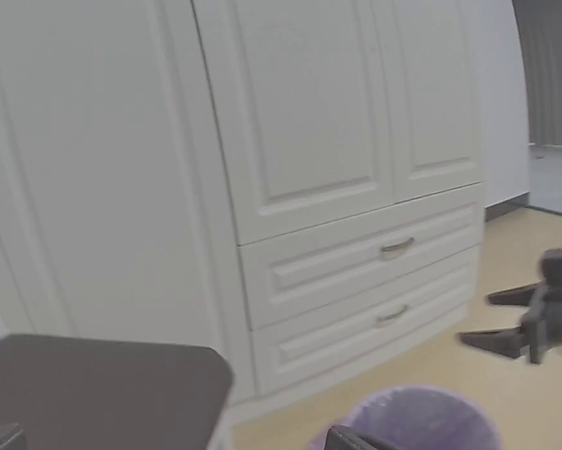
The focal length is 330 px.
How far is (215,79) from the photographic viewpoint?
1.766ft

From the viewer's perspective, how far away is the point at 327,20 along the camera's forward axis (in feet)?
2.060

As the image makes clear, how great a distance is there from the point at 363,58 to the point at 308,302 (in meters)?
0.523

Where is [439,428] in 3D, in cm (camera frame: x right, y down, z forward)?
(27.6, 30.9, 47.7)

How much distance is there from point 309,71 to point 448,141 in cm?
44.7

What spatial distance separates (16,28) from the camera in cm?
36.3

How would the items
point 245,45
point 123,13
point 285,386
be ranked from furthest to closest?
point 285,386, point 245,45, point 123,13

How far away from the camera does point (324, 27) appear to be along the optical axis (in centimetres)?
62.7

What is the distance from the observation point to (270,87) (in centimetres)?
59.1

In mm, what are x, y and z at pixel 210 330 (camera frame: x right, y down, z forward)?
(-132, 205, 617)

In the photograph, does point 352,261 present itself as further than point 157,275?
Yes

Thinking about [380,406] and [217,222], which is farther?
[217,222]

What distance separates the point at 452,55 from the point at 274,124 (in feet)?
1.894

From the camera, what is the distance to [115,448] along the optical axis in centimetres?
19.3

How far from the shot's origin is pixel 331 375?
0.821 metres

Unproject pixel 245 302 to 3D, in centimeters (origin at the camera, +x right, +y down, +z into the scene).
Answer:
(-6.6, 15.2, 64.3)

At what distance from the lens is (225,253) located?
602mm

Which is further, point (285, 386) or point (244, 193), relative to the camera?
point (285, 386)

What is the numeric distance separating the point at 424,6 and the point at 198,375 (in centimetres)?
93.3

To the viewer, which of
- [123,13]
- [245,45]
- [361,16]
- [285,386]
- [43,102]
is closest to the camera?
[43,102]

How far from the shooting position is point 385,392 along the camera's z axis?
0.503 meters

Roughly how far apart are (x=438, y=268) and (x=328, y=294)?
38.7 cm

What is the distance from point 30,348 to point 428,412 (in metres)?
0.607
